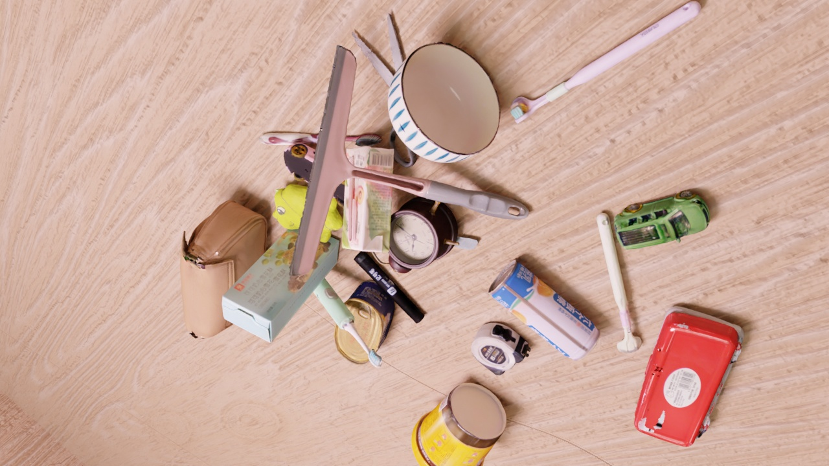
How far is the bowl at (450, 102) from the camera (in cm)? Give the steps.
Endpoints: (442, 42), (442, 163)
Real size ~ 12.1 cm
Size in the image = 163 - 42 = 121 px
Focal length ~ 590 px
Distance = focal length * real size / size in the image = 590 * 12.1 / 121 = 59.0 cm
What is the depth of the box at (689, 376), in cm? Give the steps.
Endpoints: (710, 315), (662, 440)
Real size ~ 15.6 cm
Size in the image = sqrt((710 - 662)**2 + (440 - 315)**2) = 134 px
Distance = focal length * real size / size in the image = 590 * 15.6 / 134 = 68.7 cm
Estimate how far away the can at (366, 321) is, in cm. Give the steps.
Endpoints: (378, 285), (349, 361)
Real size ~ 12.2 cm
Size in the image = sqrt((378 - 349)**2 + (361 - 285)**2) = 81 px
Distance = focal length * real size / size in the image = 590 * 12.2 / 81 = 88.9 cm
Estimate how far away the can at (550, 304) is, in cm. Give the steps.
Endpoints: (498, 274), (590, 349)
Real size ~ 14.3 cm
Size in the image = sqrt((590 - 498)**2 + (349 - 274)**2) = 119 px
Distance = focal length * real size / size in the image = 590 * 14.3 / 119 = 70.9 cm
